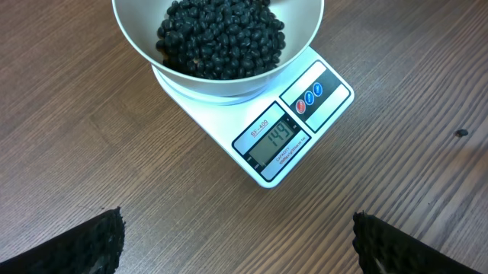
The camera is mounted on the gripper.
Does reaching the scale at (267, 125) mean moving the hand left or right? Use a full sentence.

To reach the scale at (267, 125), the hand has to go right.

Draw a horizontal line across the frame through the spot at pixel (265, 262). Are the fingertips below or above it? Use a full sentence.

In the frame, the fingertips are above the spot at pixel (265, 262).

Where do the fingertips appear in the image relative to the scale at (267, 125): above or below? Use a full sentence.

In the image, the fingertips are below the scale at (267, 125).

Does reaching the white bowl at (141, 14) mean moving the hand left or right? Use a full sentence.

To reach the white bowl at (141, 14), the hand has to go left.

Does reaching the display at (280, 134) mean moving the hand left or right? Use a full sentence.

To reach the display at (280, 134), the hand has to go right.

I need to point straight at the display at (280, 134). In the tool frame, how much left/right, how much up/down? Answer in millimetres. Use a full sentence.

The alignment correction needed for the display at (280, 134) in the gripper's own frame is 37 mm to the right and 38 mm down.

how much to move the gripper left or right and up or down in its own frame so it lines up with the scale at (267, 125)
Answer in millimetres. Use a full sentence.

The sideways and vertical offset from the gripper's axis to the scale at (267, 125) is 24 mm to the right and 30 mm down.

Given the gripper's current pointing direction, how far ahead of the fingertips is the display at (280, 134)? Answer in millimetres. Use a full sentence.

Ignoring sideways offset, the display at (280, 134) is ahead of the fingertips along the approach axis by 164 mm.

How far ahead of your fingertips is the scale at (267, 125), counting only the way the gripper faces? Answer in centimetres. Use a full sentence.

Along where the gripper points, the separation between its tips and the scale at (267, 125) is 16.7 cm.

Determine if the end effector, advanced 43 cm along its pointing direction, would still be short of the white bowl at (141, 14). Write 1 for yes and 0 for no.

0

